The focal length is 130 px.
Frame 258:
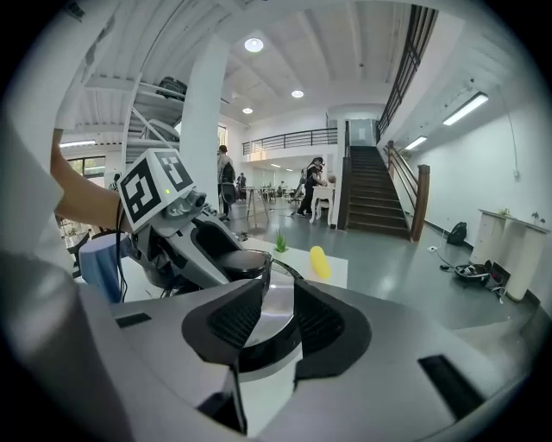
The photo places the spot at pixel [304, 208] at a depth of 345cm.
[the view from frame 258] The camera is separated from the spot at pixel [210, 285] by 13cm.
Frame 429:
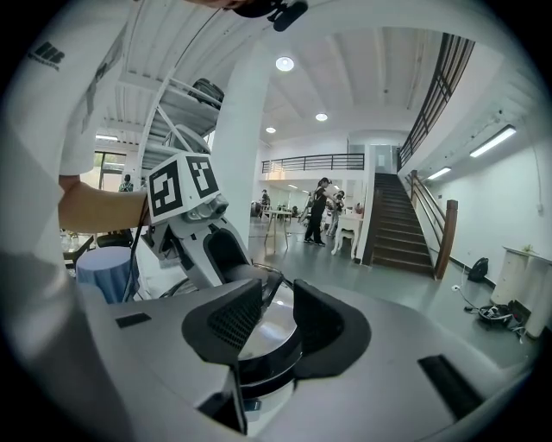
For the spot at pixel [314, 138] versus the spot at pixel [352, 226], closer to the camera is the spot at pixel [352, 226].
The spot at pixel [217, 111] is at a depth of 86cm.
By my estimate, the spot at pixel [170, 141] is 71cm from the camera.
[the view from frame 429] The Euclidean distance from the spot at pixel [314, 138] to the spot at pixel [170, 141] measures 730cm.
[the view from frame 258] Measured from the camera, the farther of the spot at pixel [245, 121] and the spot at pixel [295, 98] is the spot at pixel [245, 121].
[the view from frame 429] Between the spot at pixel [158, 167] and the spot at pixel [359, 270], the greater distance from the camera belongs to the spot at pixel [359, 270].
